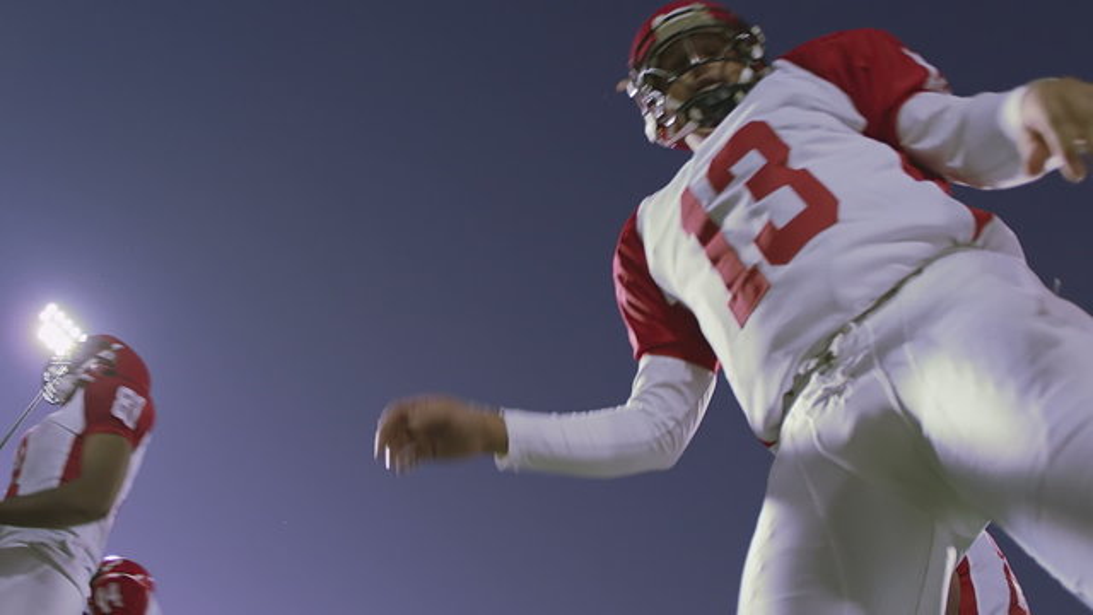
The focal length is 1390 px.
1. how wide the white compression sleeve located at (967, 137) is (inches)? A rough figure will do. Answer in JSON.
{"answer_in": 5}
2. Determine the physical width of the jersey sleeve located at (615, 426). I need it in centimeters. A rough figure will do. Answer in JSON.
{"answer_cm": 11}
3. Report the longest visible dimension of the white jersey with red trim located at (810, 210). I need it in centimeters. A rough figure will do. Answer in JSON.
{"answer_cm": 69}
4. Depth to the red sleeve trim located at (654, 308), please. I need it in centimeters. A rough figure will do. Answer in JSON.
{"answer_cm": 243}
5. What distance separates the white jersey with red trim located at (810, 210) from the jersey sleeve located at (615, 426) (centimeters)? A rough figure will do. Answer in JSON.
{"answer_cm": 47}
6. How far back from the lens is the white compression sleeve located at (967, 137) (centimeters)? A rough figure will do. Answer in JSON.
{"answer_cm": 203}
